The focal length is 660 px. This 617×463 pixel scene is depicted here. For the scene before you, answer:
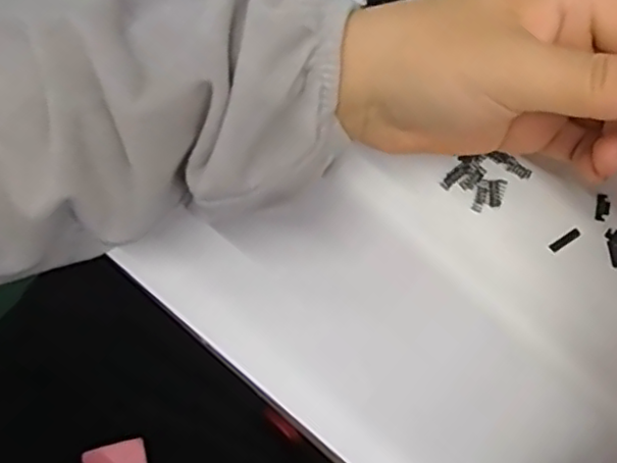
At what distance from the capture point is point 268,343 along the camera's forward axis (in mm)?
296

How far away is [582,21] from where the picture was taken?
0.674 feet

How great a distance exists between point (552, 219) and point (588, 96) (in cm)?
10.3

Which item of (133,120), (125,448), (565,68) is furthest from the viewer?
(125,448)

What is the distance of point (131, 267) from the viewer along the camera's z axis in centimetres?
30.1

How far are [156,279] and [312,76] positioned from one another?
0.403 feet

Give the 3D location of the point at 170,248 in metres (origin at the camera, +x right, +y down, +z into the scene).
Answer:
(-0.055, 0.005, 0.297)

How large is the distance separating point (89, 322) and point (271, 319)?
20.0 centimetres

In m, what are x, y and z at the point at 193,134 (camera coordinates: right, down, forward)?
(-0.037, -0.034, 0.230)

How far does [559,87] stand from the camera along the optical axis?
7.49 inches

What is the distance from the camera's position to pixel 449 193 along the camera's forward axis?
0.286 metres

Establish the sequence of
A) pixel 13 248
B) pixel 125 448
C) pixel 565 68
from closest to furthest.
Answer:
pixel 565 68, pixel 13 248, pixel 125 448

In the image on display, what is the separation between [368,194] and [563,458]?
0.442 feet

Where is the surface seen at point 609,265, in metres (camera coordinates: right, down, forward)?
(0.132, 0.015, 0.278)

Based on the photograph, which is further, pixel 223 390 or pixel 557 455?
pixel 223 390

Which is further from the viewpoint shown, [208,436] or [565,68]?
[208,436]

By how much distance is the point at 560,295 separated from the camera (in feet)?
0.924

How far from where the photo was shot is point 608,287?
27.7cm

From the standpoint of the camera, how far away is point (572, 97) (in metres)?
0.191

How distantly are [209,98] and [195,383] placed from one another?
302 mm

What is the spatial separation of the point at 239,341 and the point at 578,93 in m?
0.177

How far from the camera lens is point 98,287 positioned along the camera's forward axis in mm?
452
